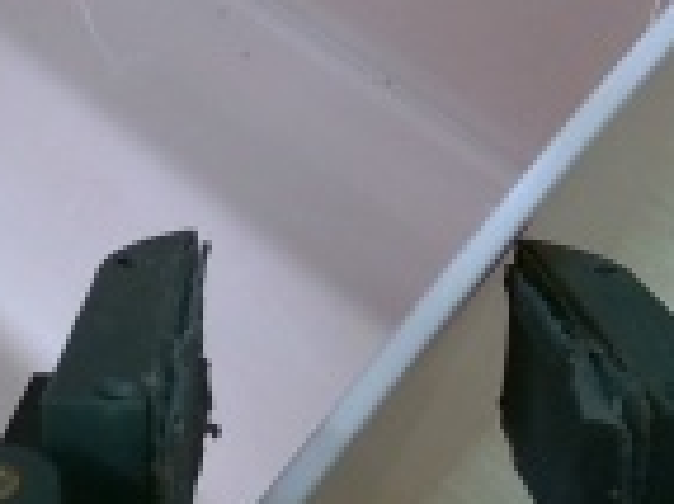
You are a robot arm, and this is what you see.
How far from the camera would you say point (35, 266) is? Roughly 23.4 centimeters.
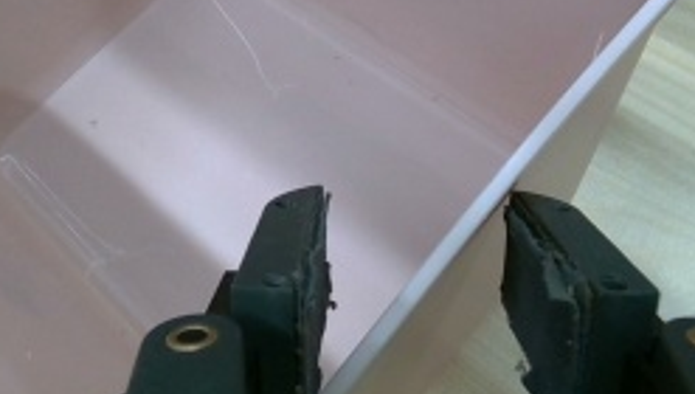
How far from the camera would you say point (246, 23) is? Roughly 27.5 centimeters.
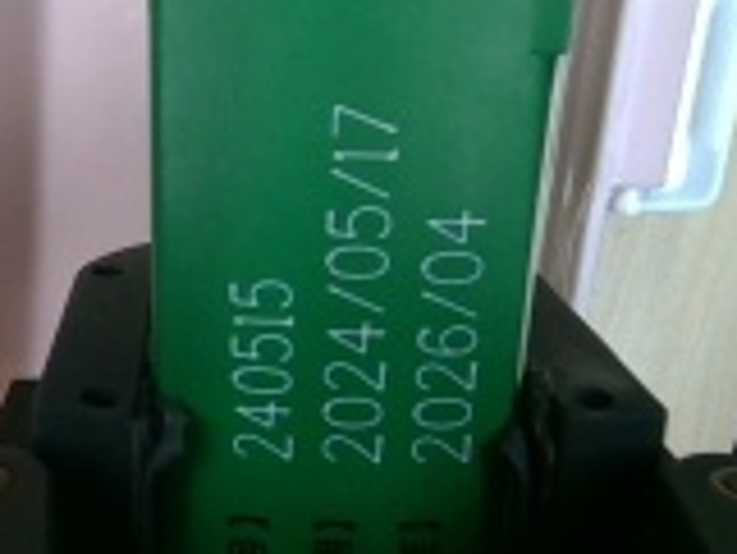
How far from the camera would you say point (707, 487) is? Roughly 7.9 centimeters.
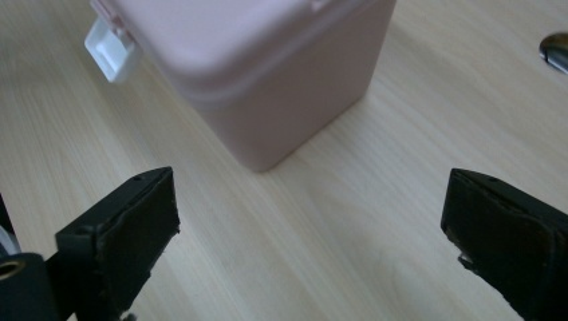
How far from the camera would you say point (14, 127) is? Roughly 31.3 centimeters.
